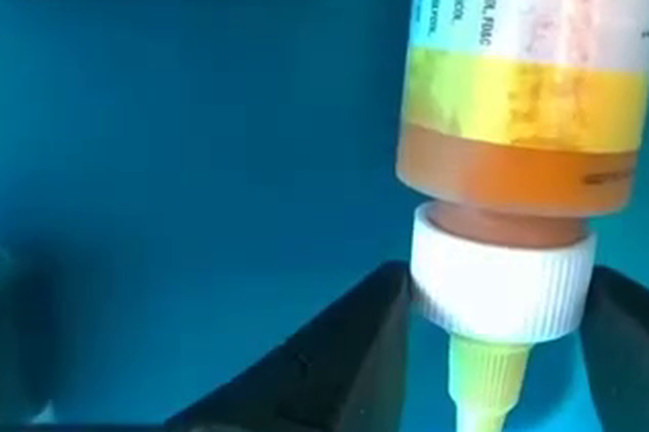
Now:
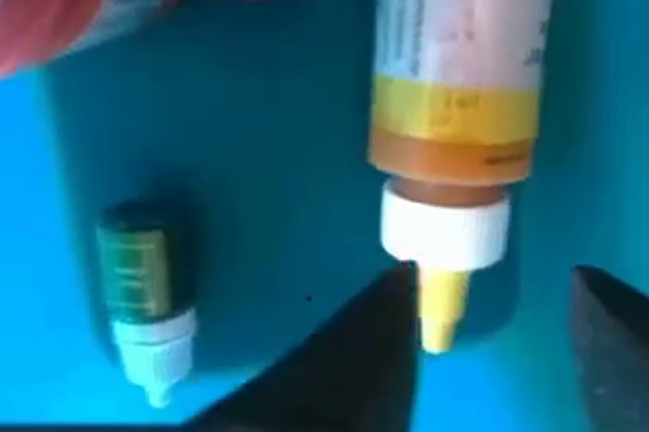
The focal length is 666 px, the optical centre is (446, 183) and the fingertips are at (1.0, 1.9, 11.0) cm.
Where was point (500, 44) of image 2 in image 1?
out of view
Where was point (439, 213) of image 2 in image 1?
[503, 258]
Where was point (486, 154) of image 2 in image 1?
[586, 168]
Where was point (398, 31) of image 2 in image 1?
out of view
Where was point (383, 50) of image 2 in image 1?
[431, 7]
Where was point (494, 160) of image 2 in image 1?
[596, 178]
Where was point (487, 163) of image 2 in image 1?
[585, 182]
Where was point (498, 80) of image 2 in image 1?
[615, 55]
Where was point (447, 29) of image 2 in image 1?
out of view
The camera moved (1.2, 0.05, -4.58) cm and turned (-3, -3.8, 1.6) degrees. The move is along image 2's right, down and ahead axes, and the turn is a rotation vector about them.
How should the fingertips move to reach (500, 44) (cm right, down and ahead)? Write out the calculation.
In image 1: out of view, so can't triangulate
Estimated depth: about 11.3 cm
Right of the camera = (x - centre x) * depth / focal length = (500 - 446) * 11.3 / 666 = 0.9 cm
Down from the camera = (y - centre y) * depth / focal length = (44 - 183) * 11.3 / 666 = -2.4 cm
From the fingertips = (right, down, depth) - fingertips = (0.9, -2.4, 11.3) - (1.0, 1.9, 11.0) = (-0.1, -4.3, 0.3) cm
Would closing now pinch that exact spot? no
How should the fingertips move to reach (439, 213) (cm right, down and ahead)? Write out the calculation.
In image 1: (503, 258)
Lens distortion: small
Corrected for the turn = (503, 258) rotated by (3, 3.8, -1.6) degrees = (549, 221)
Parallax in x = 549 - 439 = 110 px
Pixels from centre = 549 - 446 = 103 px
Depth = (focal length * move right - pixels from centre * move ahead) / parallax = (666 * 1.2 - 103 * (-4.58)) / 110 = (799.2 - (-471.74)) / 110 = 1270.94 / 110 = 11.6 cm
Right of the camera = (x - centre x) * depth / focal length = (439 - 446) * 11.6 / 666 = -0.1 cm
Down from the camera = (y - centre y) * depth / focal length = (213 - 183) * 11.6 / 666 = 0.5 cm
From the fingertips = (right, down, depth) - fingertips = (-0.1, 0.5, 11.6) - (1.0, 1.9, 11.0) = (-1.1, -1.4, 0.6) cm
Would closing now pinch that exact spot? maybe
